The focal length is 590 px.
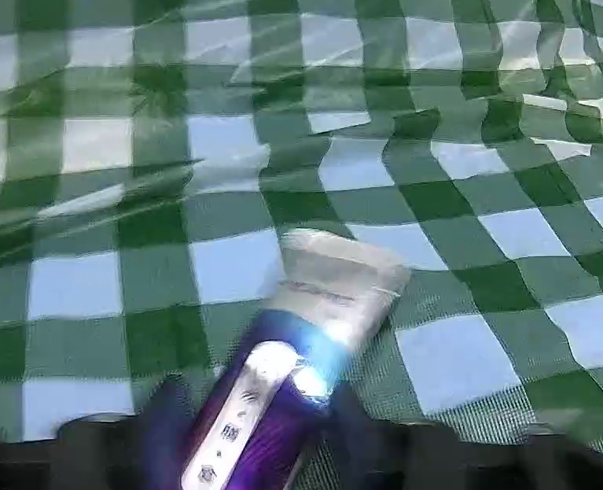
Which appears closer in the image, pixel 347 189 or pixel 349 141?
pixel 347 189

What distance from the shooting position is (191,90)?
27.6 cm

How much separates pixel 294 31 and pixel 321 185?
0.325 ft

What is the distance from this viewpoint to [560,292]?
0.203m

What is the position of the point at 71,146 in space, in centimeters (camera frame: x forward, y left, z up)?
(25.2, 10.5, 4.5)

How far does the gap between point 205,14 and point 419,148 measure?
0.419 ft

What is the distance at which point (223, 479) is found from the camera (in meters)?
0.118

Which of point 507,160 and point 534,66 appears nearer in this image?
point 507,160

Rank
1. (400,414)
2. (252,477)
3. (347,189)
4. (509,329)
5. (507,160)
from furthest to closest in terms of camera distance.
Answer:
1. (507,160)
2. (347,189)
3. (509,329)
4. (400,414)
5. (252,477)

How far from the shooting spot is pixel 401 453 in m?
0.092

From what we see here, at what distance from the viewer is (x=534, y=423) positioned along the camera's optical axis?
15.8cm

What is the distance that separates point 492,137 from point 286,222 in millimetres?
129

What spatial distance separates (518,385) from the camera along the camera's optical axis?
0.552 feet

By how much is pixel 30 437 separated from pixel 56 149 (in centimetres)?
14.9

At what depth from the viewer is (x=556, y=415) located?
15.9 centimetres

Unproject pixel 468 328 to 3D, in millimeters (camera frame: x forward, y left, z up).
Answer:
(187, -55, -27)

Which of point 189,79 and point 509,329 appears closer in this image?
point 509,329

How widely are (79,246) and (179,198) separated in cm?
4.6

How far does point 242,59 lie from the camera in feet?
0.934

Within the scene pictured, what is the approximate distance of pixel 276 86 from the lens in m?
0.286

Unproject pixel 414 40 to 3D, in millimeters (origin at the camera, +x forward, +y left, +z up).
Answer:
(308, -64, 113)

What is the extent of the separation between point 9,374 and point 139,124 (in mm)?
144

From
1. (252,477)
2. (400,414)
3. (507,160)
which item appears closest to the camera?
(252,477)
